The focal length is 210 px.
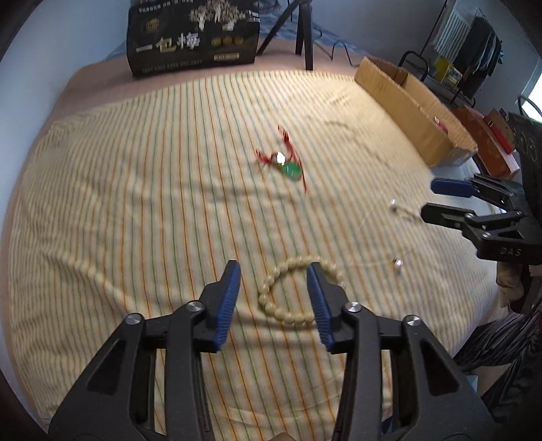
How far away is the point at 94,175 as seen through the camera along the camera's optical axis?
6.30 inches

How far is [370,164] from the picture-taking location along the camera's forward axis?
0.741 ft

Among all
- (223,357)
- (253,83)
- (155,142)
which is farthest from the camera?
(253,83)

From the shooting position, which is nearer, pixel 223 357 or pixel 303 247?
pixel 223 357

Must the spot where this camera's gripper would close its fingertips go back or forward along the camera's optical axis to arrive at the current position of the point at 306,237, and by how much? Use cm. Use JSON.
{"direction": "forward", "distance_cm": 4.1}

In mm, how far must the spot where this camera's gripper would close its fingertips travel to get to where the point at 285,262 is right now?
29

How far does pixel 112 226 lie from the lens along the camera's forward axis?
143 millimetres

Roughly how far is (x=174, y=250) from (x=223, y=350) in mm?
83

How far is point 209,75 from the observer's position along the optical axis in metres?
0.281

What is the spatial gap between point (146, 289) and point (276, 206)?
0.416ft

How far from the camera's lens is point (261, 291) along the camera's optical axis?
144mm

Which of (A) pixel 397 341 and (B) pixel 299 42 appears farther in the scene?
(B) pixel 299 42

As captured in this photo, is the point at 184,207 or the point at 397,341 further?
the point at 184,207

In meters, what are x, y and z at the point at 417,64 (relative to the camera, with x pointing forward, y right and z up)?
(1.282, 1.454, 1.484)

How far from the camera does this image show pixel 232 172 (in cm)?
18.8

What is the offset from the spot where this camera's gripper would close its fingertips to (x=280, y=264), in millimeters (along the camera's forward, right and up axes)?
(26, 7, -4)

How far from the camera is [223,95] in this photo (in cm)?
24.7

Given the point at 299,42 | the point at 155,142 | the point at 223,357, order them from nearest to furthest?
the point at 223,357
the point at 155,142
the point at 299,42

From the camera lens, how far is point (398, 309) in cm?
15.0

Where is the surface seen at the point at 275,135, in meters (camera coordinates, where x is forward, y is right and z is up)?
(0.220, 0.004, 0.086)

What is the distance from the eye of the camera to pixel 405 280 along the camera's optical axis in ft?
0.539

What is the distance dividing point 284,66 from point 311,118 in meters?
0.194

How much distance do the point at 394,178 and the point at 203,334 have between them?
0.254 metres

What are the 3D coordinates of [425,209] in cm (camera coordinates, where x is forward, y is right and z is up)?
(14.7, 13.5, 0.4)

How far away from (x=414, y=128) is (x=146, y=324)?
15.16 inches

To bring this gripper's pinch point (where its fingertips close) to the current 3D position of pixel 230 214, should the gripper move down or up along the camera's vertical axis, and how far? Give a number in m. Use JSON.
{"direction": "up", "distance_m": 0.035}

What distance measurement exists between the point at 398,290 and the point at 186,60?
1.450 feet
